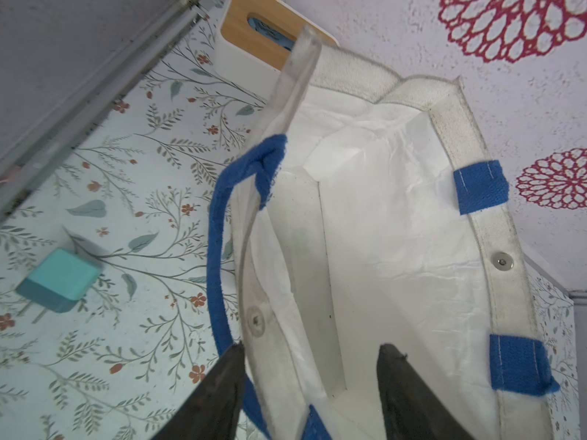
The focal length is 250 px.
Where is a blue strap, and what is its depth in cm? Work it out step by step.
Location: (480, 180)
Opposite edges: (474, 164), (486, 207)
Apparent span = sqrt((486 - 474)^2 + (207 - 164)^2) = 45 px
Actual span ≈ 3.5 cm
Distance = focal length * actual span / apparent span = 250 * 3.5 / 45 = 19.4 cm
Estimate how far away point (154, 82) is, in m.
0.325
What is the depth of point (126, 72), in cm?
31.4
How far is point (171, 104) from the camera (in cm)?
32.8
